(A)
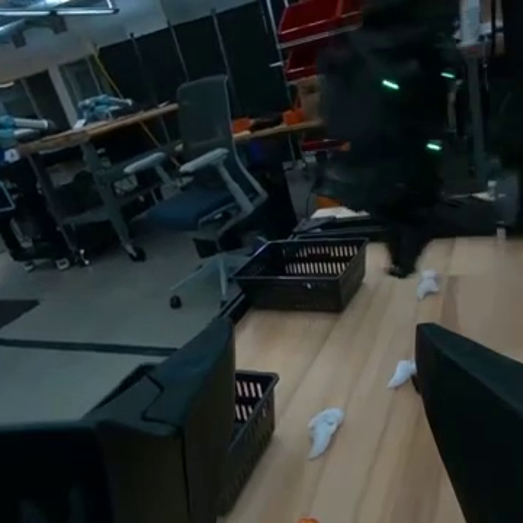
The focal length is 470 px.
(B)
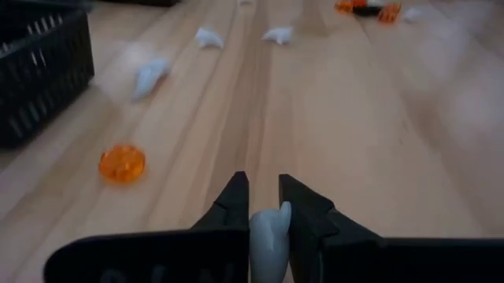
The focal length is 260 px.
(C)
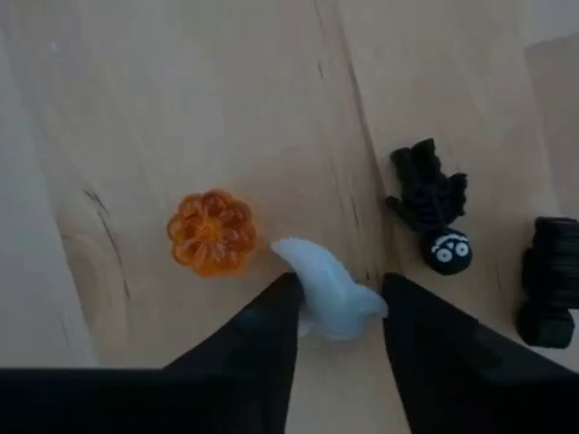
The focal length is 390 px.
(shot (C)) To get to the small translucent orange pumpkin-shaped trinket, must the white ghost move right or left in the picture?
left
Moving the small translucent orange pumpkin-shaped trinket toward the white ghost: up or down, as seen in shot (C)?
down
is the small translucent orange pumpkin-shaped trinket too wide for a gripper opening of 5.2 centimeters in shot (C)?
no
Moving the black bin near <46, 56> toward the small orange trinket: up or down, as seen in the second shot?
down
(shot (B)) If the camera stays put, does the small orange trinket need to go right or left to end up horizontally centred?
right
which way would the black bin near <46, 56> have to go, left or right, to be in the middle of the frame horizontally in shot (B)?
right
